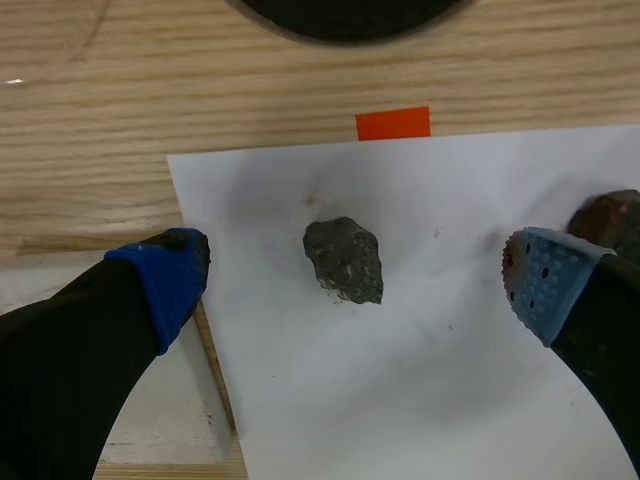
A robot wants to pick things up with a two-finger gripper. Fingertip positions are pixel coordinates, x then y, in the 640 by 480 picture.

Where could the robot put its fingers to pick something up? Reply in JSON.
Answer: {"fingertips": [[270, 252], [417, 260]]}

